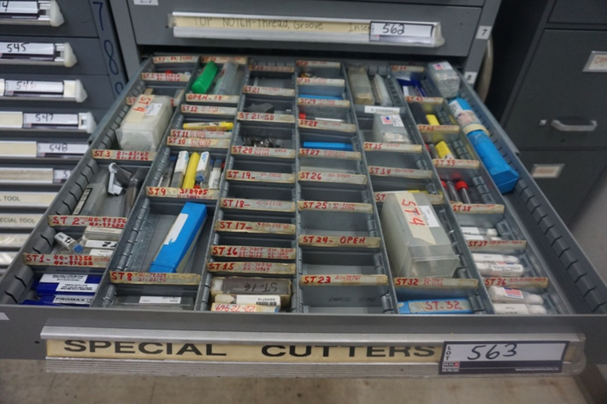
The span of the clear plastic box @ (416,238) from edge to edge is 0.085 m.
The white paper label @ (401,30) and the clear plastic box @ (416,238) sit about 0.445 m from each other.
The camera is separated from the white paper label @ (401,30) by 0.974 m.
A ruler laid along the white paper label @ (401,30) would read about 0.112 m.
